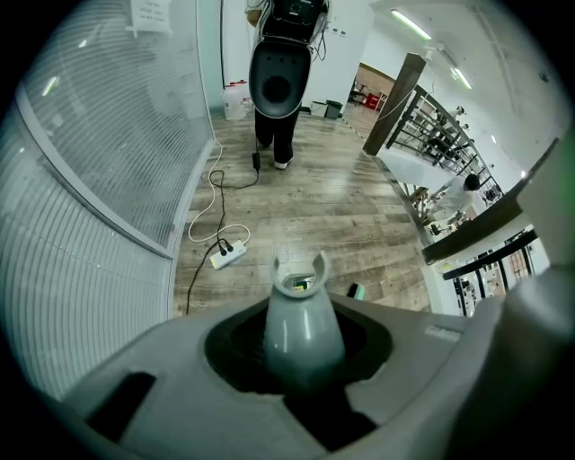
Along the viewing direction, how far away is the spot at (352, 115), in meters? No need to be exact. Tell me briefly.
From where the picture was taken, the spot at (352, 115) is about 2.54 meters away.

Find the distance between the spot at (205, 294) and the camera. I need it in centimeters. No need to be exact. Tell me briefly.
From the lens, the spot at (205, 294) is about 64 centimeters away.

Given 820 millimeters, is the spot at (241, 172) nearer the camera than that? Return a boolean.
false

